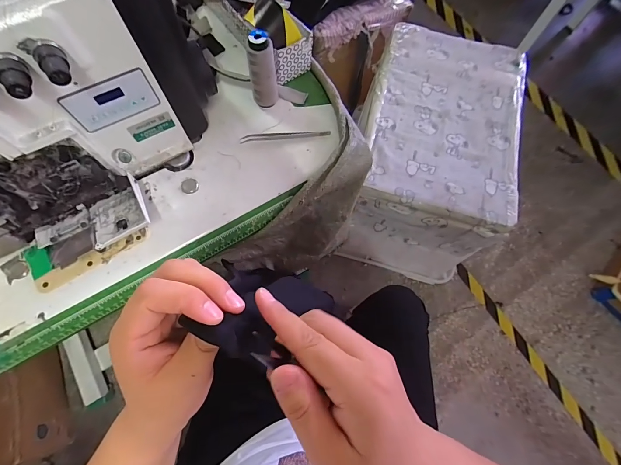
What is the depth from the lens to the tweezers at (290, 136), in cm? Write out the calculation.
Edges: (240, 139), (330, 131)
Real size across the line of sight ~ 14.4 cm
Apparent size = sqrt((330 - 240)**2 + (139 - 131)**2) = 90 px
Focal length ~ 300 px
Depth = focal length * real size / apparent size = 300 * 14.4 / 90 = 48.0 cm
